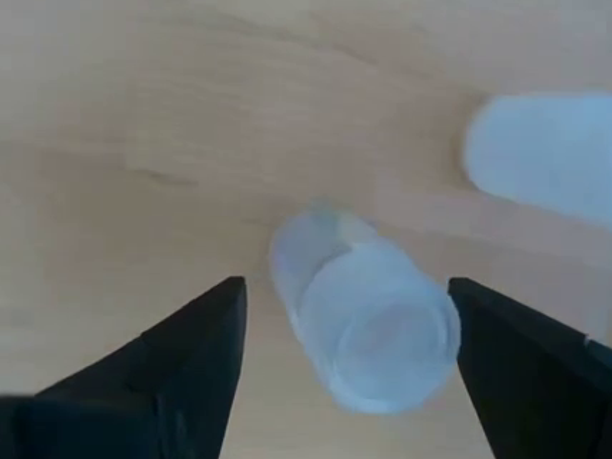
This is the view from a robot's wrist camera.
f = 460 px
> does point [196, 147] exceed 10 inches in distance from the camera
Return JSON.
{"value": false}
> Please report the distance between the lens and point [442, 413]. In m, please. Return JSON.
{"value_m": 0.176}
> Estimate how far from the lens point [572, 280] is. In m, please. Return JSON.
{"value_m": 0.174}
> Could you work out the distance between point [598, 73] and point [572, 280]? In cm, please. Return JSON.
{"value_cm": 7.7}
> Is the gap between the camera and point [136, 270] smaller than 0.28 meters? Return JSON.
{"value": true}
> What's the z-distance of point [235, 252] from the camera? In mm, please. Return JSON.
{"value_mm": 143}
